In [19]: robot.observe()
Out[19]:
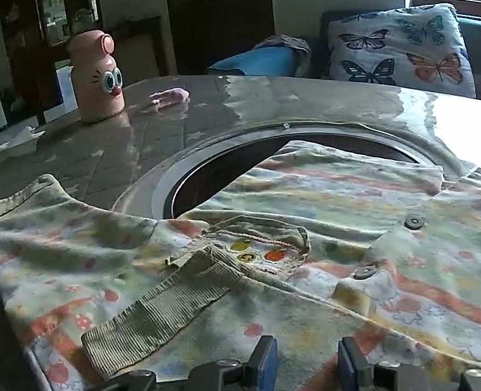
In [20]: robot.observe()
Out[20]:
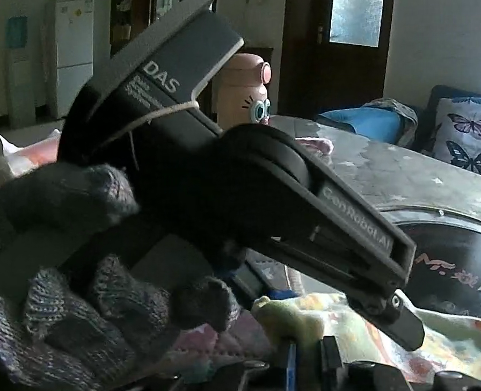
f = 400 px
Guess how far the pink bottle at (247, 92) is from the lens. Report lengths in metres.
Depth: 0.65 m.

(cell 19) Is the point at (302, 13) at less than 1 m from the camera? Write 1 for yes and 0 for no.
0

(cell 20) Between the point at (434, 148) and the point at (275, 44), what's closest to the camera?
Going with the point at (434, 148).

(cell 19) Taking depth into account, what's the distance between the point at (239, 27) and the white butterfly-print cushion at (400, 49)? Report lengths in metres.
About 1.42 m apart.

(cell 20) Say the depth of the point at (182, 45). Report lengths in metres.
0.16 m, roughly.

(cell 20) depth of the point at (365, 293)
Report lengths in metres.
Looks like 0.17 m.

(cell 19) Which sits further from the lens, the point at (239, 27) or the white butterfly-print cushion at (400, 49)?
Probably the point at (239, 27).

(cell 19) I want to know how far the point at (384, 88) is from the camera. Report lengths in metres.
I'd estimate 0.59 m.

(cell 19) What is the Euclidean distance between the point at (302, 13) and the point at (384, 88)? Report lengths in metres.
About 1.75 m apart.

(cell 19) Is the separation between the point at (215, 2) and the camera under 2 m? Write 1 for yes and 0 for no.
0

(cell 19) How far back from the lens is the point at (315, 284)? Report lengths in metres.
I'd say 0.22 m.

